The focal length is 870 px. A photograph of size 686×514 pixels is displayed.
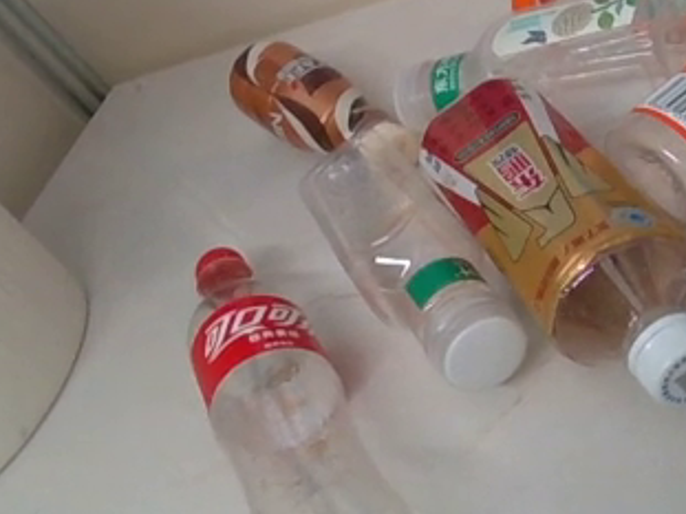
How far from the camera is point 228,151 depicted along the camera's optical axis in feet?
2.179

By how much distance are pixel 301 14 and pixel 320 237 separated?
0.289 meters

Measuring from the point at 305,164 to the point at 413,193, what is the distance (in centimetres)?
18.3

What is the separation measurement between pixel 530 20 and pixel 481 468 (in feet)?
0.746

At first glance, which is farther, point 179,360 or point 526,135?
point 179,360

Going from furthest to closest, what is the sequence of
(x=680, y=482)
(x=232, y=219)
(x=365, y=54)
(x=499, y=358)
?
1. (x=365, y=54)
2. (x=232, y=219)
3. (x=499, y=358)
4. (x=680, y=482)

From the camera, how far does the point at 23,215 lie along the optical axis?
86.6 centimetres

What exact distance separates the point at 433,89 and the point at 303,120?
99 millimetres

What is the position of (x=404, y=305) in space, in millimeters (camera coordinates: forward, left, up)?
(383, -28, -21)

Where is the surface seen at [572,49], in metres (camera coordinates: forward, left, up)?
(0.413, -0.112, 0.101)

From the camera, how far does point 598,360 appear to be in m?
0.328

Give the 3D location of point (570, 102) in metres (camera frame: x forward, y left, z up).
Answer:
(0.423, -0.113, 0.077)

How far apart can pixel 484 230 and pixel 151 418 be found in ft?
0.803

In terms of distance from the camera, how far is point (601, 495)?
32.2 cm

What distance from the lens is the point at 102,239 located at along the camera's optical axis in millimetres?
689

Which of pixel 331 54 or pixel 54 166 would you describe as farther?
pixel 54 166

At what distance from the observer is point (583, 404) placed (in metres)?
0.350

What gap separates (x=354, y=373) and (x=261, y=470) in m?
0.092

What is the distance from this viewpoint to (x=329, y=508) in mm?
326

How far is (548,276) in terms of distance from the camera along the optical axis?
1.064ft

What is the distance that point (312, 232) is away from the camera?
0.533m

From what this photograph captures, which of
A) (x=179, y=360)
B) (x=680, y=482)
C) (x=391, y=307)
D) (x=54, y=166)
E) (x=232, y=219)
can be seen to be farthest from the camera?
(x=54, y=166)

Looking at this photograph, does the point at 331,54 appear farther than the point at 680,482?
Yes
